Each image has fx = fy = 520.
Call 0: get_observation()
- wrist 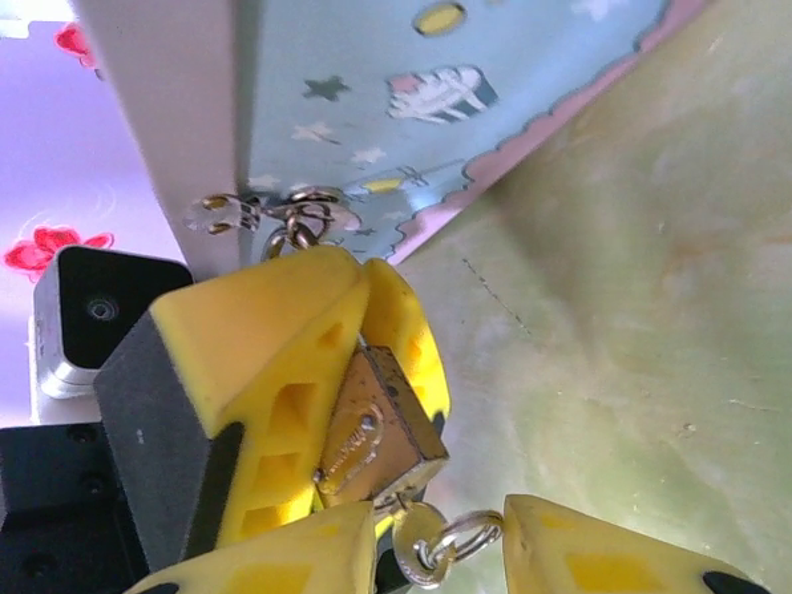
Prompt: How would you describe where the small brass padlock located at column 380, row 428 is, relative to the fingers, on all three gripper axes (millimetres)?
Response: The move is 10 millimeters to the left, 16 millimeters up and 6 millimeters forward.

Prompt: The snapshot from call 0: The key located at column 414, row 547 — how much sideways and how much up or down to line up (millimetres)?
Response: Move the gripper 4 millimeters to the left and 5 millimeters down.

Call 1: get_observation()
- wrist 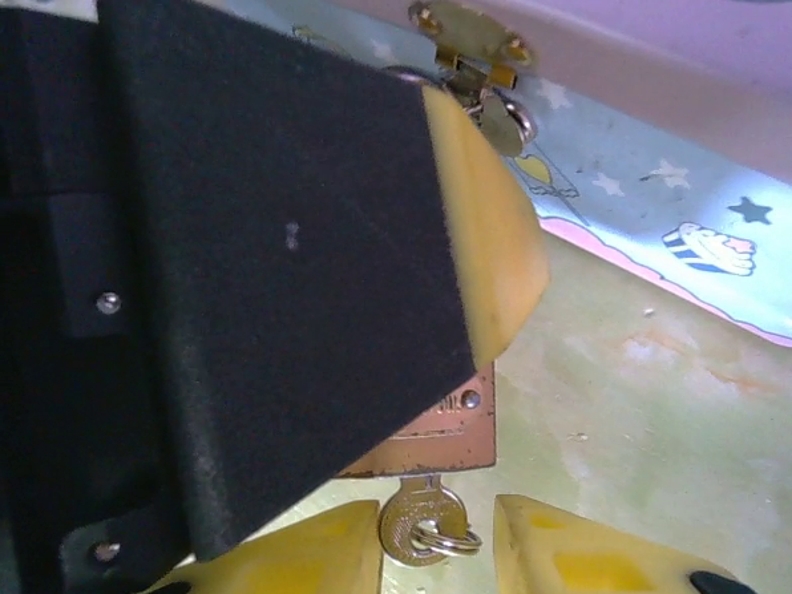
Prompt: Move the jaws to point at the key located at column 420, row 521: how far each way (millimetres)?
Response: Slide 3 millimeters to the left and 2 millimeters up.

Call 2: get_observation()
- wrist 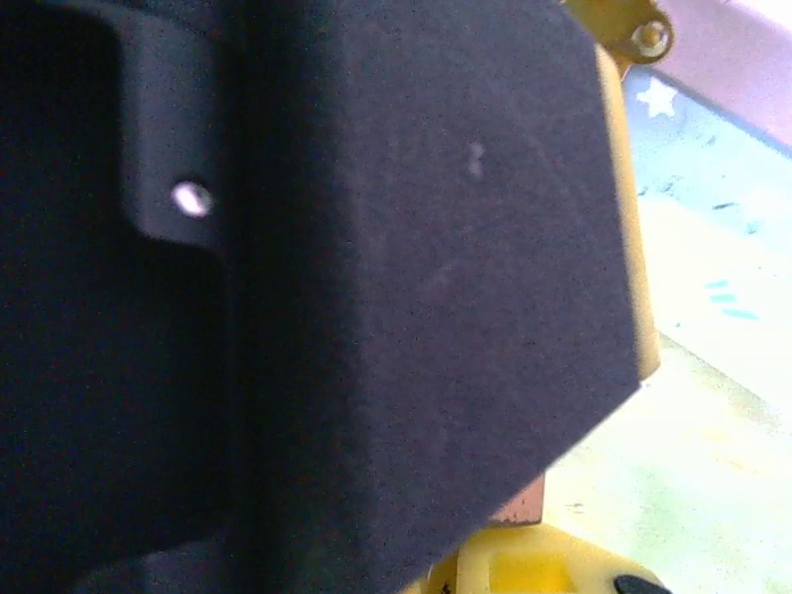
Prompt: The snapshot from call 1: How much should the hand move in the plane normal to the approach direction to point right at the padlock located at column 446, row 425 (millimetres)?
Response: Needs 1 millimeter to the right and 21 millimeters up to point at the padlock located at column 446, row 425.

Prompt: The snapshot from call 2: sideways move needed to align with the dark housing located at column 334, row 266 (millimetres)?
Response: Maybe 7 millimeters to the left.

